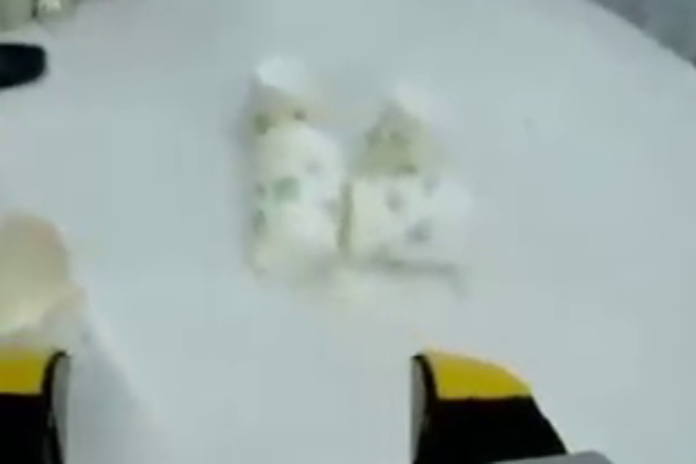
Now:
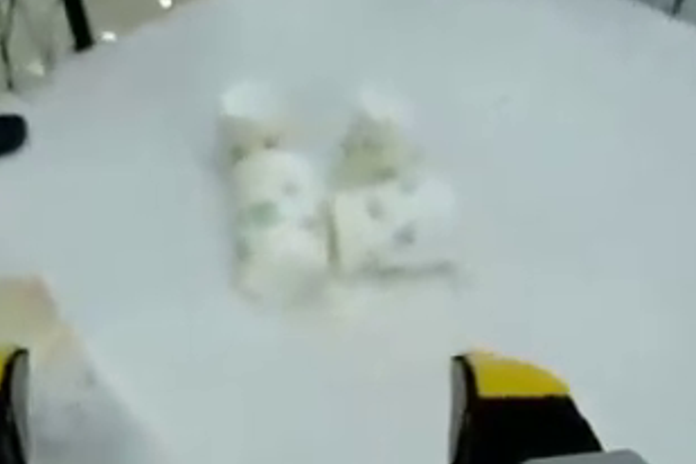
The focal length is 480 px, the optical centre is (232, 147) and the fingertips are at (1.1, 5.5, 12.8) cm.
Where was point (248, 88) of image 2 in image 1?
[282, 62]
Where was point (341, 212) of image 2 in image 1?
[359, 199]
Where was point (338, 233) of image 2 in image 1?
[353, 219]
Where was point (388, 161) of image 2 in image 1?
[413, 156]
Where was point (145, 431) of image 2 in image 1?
[136, 398]
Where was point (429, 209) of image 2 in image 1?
[445, 210]
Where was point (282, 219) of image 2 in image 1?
[302, 197]
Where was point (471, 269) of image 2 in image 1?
[477, 275]
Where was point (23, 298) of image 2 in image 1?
[34, 243]
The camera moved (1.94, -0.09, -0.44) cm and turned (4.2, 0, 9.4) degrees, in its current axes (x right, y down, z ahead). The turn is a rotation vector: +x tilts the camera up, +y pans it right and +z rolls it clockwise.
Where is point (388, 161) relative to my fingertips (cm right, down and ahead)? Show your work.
Match in image 1: (413, 156)
Lens distortion: too large to triangulate
Depth by eye ≈ 31.9 cm
Right of the camera ≈ 10.8 cm
Down from the camera ≈ 1.0 cm
Offset = (right, down, depth) - fingertips = (10.8, 1.0, 31.9) - (1.1, 5.5, 12.8) = (9.7, -4.5, 19.1) cm
Between the fingers? no
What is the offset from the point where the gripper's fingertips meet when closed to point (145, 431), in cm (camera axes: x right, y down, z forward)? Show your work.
Match in image 1: (136, 398)
Lens distortion: too large to triangulate
Depth by eye ≈ 23.9 cm
Right of the camera ≈ -5.0 cm
Down from the camera ≈ 16.4 cm
Offset = (right, down, depth) - fingertips = (-5.0, 16.4, 23.9) - (1.1, 5.5, 12.8) = (-6.1, 10.9, 11.1) cm
Between the fingers? no
